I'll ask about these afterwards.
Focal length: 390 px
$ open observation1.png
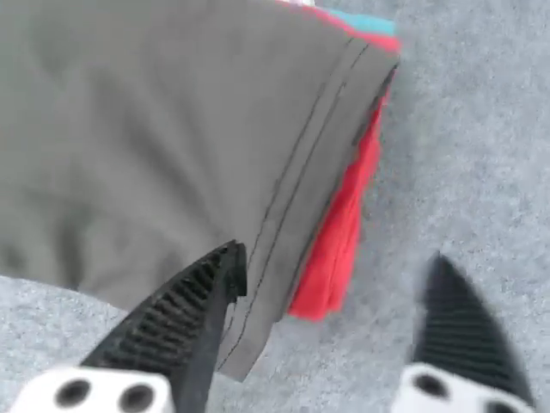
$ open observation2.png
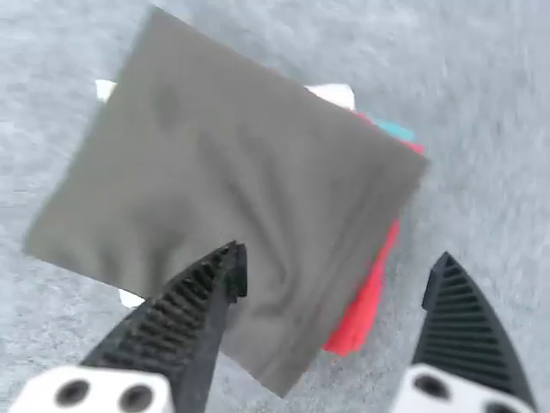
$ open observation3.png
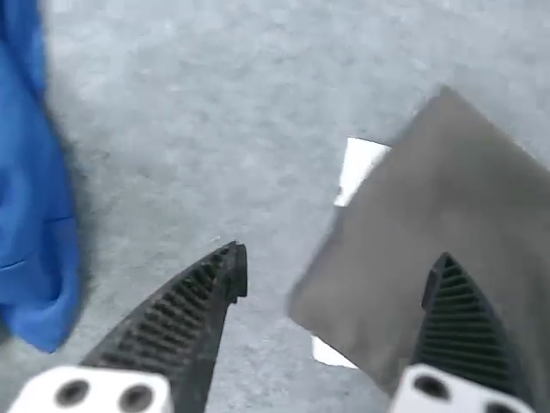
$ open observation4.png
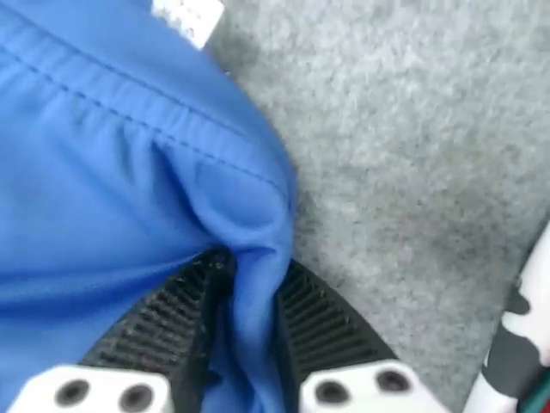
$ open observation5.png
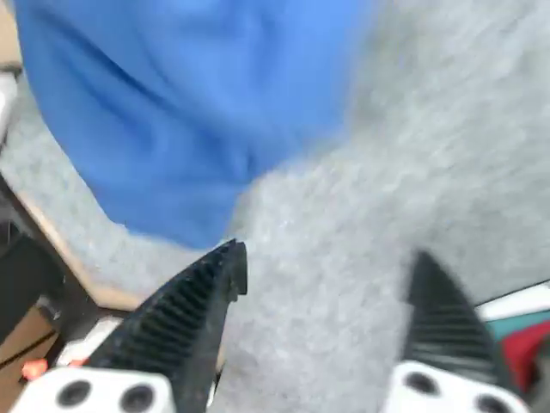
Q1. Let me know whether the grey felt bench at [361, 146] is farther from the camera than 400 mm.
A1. no

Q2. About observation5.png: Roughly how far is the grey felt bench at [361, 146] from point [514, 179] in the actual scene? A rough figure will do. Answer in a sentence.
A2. The distance is about 83 mm.

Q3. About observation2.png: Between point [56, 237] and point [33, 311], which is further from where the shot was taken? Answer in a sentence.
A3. I'd go with point [33, 311].

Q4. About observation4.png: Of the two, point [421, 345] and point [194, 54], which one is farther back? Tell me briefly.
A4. Point [421, 345].

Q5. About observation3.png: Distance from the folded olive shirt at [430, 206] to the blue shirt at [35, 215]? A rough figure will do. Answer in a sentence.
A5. I'd say 230 mm.

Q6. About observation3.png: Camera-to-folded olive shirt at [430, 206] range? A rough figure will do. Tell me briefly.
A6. 233 mm, roughly.

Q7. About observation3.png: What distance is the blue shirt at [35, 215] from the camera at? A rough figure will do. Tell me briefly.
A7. About 226 mm.

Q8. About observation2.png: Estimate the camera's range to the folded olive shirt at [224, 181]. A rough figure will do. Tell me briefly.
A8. 216 mm from the camera.

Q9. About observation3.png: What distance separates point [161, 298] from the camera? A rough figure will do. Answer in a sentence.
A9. It's 101 mm away.

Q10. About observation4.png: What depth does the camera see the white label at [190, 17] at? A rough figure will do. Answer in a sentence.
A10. The depth is 96 mm.

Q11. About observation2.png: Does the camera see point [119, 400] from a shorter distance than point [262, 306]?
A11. yes

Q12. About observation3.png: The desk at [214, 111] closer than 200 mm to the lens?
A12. no

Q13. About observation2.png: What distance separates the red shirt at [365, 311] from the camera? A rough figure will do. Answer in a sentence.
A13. That's 225 mm.

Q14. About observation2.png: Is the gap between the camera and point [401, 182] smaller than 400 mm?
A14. yes

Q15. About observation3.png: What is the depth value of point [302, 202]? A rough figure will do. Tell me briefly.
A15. Around 262 mm.

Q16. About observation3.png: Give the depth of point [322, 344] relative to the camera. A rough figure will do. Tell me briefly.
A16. 255 mm from the camera.

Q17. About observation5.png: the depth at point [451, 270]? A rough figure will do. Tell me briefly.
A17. About 237 mm.

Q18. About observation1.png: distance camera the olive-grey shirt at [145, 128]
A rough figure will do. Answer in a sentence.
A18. The olive-grey shirt at [145, 128] sits about 192 mm away.

